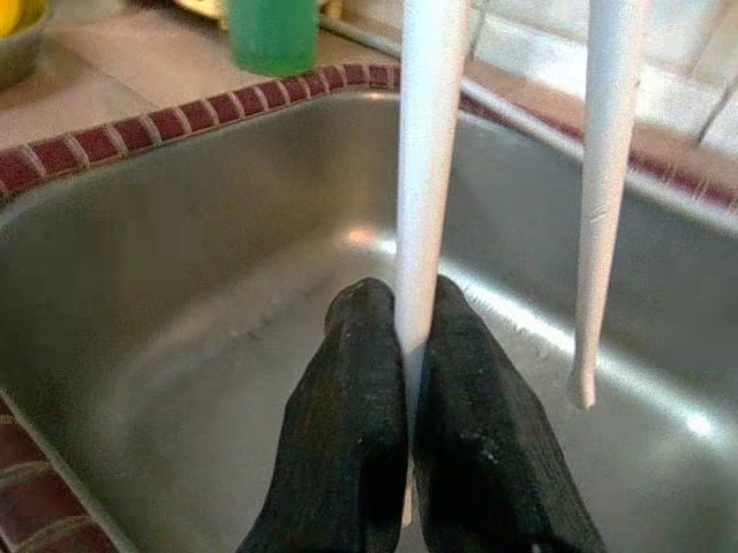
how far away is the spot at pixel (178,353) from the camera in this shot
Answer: The camera is 30.9 centimetres from the spot at pixel (178,353).
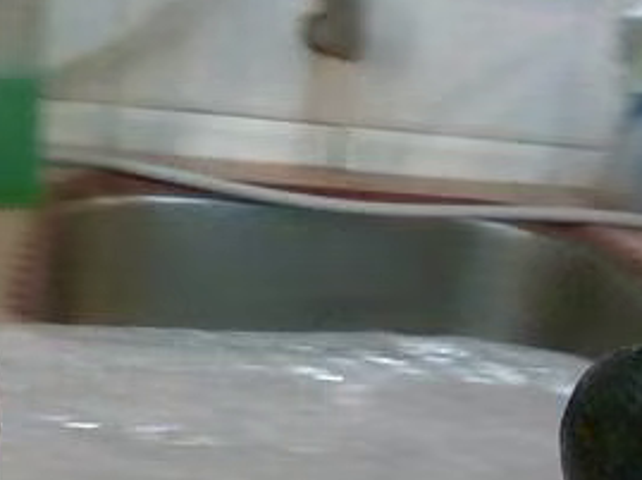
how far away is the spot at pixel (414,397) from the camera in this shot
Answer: The camera is 36.2 centimetres from the spot at pixel (414,397).
